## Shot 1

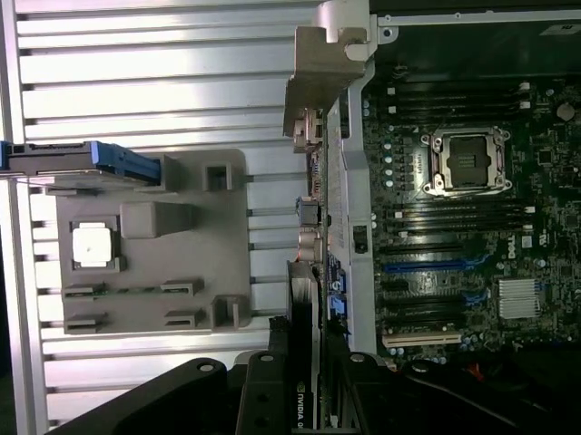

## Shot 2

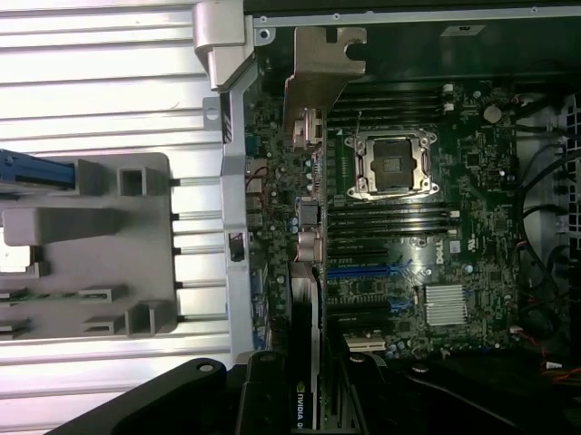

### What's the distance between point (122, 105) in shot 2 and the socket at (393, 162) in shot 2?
31.4 centimeters.

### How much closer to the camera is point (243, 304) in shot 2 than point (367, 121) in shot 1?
15.1 centimeters.

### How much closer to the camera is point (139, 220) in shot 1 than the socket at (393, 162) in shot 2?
11.9 centimeters.

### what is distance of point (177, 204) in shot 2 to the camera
41.3 centimeters.

